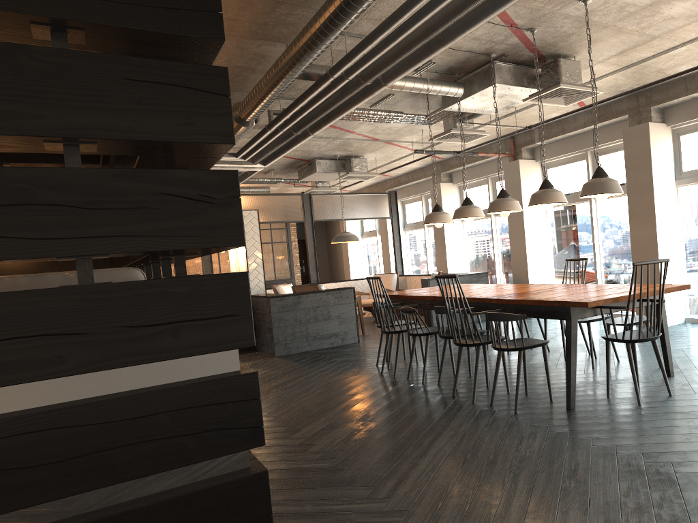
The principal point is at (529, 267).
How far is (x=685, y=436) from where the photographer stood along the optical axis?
3360 millimetres

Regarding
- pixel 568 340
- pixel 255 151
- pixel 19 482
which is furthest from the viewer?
pixel 255 151

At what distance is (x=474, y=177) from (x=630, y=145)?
447 centimetres

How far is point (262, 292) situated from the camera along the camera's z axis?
866 centimetres

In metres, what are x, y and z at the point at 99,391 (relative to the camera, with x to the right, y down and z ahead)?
(-1.45, 0.42, 1.92)

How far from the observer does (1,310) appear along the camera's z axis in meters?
1.74

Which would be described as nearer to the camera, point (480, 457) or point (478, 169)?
point (480, 457)

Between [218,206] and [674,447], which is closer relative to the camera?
[218,206]

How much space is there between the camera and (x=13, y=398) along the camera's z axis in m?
1.79

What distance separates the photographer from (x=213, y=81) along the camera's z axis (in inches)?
82.9

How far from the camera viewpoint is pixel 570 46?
5491mm

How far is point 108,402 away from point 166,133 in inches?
37.1

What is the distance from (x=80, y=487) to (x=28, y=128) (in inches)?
45.8

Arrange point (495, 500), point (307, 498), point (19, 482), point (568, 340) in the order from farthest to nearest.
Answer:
point (568, 340) → point (307, 498) → point (495, 500) → point (19, 482)

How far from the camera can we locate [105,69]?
1.91 m

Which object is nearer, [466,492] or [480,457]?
[466,492]

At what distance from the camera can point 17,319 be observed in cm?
176

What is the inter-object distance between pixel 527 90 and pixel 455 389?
3.24 meters

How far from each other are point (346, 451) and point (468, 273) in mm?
6298

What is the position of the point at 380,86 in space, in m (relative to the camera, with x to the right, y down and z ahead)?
(-1.31, -1.58, 4.98)

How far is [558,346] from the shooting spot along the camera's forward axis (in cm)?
664

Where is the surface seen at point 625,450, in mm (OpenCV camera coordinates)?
(552, 1043, 3225)

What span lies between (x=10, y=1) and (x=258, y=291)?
7404 mm
